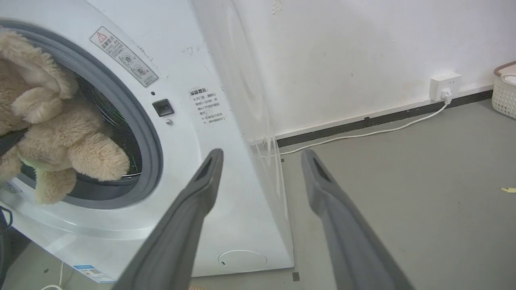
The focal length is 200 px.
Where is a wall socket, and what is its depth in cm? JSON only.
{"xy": [443, 86], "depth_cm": 73.2}
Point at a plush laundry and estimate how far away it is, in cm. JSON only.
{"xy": [53, 133], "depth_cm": 27.1}
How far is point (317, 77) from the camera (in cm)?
76.2
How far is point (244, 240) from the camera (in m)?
0.412
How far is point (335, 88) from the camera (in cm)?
78.0
